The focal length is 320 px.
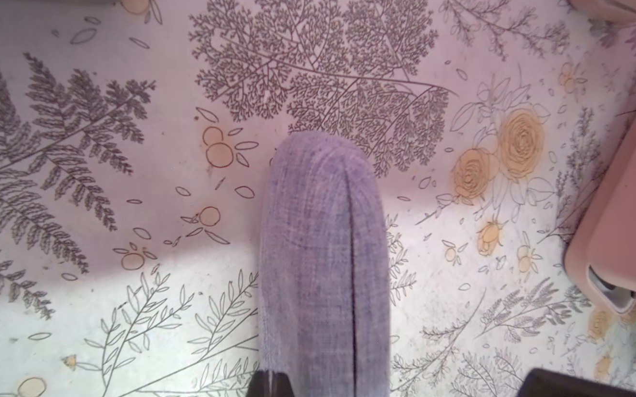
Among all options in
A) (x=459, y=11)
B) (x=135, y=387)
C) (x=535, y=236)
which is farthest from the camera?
(x=535, y=236)

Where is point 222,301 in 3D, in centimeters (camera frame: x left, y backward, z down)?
(4.2, -13.6, 4.2)

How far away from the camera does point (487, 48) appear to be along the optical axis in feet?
0.612

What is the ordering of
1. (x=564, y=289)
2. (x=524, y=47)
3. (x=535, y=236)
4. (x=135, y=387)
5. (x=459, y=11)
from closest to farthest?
(x=135, y=387)
(x=459, y=11)
(x=524, y=47)
(x=535, y=236)
(x=564, y=289)

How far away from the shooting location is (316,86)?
14.5cm

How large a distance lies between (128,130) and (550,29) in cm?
23.4

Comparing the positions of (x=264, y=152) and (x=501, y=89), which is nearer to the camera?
(x=264, y=152)

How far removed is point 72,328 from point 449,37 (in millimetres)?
210

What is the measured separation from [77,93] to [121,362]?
0.098m

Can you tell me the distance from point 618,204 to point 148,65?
270 millimetres

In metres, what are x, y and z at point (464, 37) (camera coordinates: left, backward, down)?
(-0.074, -0.179, -0.078)

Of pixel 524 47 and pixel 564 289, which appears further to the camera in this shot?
pixel 564 289

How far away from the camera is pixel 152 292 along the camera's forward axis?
0.405ft

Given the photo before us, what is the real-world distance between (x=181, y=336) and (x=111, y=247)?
45 mm

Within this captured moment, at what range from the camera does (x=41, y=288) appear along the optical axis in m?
0.106

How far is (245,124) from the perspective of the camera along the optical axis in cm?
13.3

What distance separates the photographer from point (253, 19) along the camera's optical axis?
129 mm

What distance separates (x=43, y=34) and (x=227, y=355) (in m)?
0.135

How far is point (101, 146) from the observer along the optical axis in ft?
0.360

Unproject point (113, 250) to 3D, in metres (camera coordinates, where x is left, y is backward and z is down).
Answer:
(0.079, -0.115, 0.019)

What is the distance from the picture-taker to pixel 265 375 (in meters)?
0.089

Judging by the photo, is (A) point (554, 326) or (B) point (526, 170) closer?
(B) point (526, 170)

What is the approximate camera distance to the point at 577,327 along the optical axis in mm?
256
